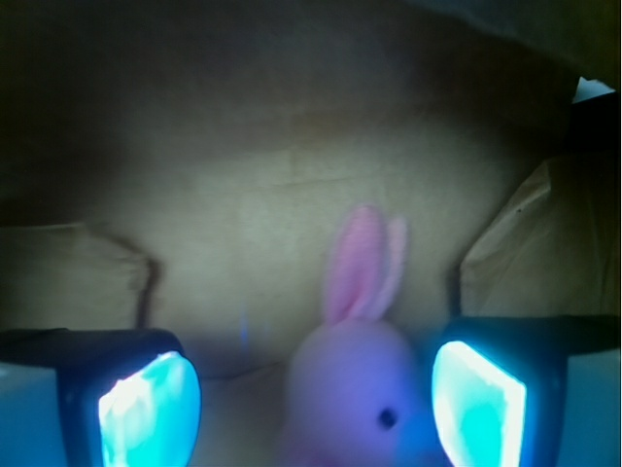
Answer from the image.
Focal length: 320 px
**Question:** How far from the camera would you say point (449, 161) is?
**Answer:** 0.105 m

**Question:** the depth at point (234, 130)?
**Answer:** 0.100 m

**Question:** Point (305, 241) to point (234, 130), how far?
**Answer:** 0.042 m

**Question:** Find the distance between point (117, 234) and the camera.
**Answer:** 0.106 m

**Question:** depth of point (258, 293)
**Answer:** 0.107 m

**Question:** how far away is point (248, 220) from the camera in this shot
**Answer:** 0.106 m

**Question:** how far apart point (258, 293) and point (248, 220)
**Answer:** 0.024 m

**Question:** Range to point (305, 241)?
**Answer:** 0.106 m

